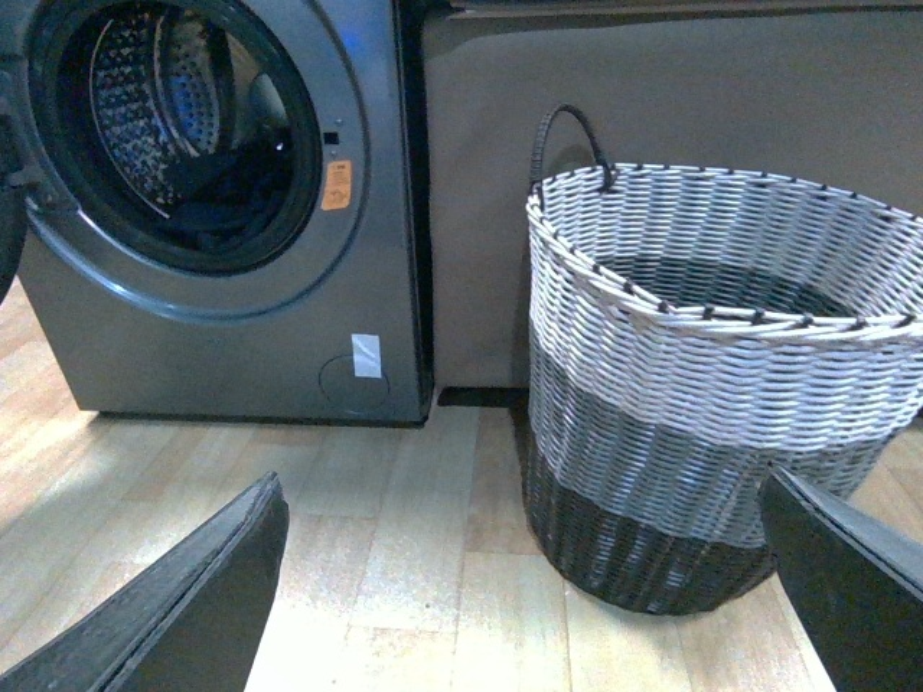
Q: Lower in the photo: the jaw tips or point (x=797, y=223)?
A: In the photo, the jaw tips appear lower than point (x=797, y=223).
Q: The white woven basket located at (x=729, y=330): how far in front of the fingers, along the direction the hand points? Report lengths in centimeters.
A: 30.5cm or so.
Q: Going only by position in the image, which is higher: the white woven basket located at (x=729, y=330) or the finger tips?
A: The white woven basket located at (x=729, y=330) is higher in the image.
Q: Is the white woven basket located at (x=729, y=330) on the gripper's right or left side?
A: Should be right.
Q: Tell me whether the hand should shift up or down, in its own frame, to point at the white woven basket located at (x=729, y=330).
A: It's down in the gripper's frame.
